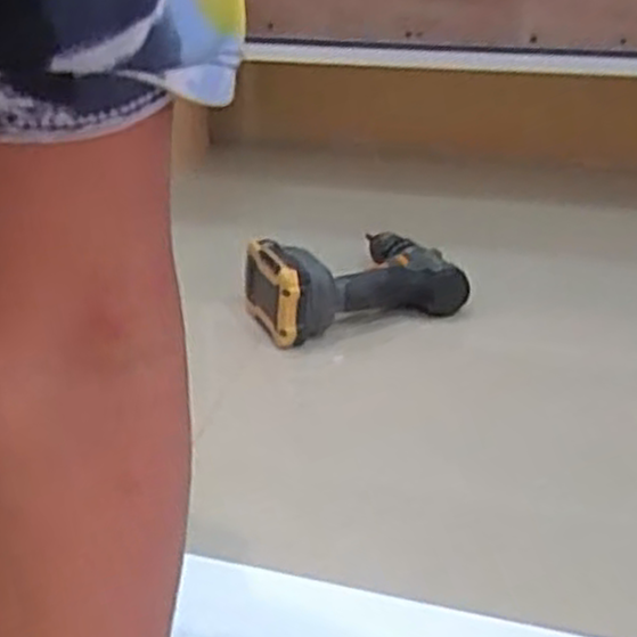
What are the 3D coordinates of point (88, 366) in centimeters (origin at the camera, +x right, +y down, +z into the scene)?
(-6.6, 1.4, 24.8)

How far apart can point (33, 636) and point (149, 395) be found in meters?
0.08

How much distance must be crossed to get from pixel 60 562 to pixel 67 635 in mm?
22

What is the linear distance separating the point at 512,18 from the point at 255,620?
854mm

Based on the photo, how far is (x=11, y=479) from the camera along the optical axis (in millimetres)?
245

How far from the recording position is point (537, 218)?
4.351ft

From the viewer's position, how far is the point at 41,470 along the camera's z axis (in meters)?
0.25

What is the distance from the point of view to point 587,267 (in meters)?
1.29

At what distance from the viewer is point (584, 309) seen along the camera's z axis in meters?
1.28

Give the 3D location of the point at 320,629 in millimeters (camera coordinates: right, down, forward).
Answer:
(1, 184, 514)

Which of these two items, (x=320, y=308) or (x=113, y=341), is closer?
(x=113, y=341)

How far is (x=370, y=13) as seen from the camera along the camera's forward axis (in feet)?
4.07

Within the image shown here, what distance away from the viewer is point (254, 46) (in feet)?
4.38

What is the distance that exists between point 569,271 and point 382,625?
2.879 ft

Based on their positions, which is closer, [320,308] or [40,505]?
[40,505]

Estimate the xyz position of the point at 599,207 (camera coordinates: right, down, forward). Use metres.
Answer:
(0.415, -0.163, 1.318)

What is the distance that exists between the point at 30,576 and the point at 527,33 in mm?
1005

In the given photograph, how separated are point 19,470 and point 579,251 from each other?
1.16 meters

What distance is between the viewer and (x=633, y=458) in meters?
1.17

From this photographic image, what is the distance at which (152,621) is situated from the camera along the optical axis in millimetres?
273
